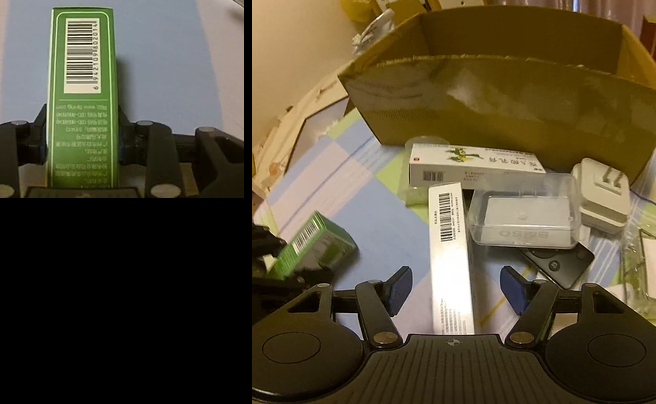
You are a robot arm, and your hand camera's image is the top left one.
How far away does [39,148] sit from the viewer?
0.104 meters

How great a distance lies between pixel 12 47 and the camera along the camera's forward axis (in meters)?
0.186

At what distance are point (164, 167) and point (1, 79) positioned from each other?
0.460 ft

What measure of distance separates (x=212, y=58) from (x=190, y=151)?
0.107m

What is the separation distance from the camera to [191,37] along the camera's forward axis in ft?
0.642

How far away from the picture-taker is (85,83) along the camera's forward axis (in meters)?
0.119

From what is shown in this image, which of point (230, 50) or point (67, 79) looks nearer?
point (67, 79)

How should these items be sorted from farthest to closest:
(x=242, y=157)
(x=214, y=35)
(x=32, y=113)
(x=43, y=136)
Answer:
(x=214, y=35), (x=32, y=113), (x=43, y=136), (x=242, y=157)

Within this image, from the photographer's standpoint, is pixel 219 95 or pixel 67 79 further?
pixel 219 95

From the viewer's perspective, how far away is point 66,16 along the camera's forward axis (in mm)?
126

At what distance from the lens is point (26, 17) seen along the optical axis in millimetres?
193

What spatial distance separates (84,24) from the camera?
0.413 feet

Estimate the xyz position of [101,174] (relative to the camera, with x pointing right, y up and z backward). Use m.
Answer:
(-0.007, -0.031, -0.111)

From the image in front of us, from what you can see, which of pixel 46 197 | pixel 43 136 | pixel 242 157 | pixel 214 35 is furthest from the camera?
pixel 214 35

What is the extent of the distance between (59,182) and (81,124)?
0.084ft

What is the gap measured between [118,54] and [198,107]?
0.064m

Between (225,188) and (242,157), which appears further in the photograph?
(242,157)

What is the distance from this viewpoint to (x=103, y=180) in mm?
110

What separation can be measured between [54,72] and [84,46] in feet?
0.057

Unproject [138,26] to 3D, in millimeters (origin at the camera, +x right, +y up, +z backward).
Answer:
(12, 50, -196)

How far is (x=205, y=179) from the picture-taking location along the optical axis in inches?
3.43

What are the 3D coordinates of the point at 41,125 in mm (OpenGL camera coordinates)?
(-34, -12, -119)
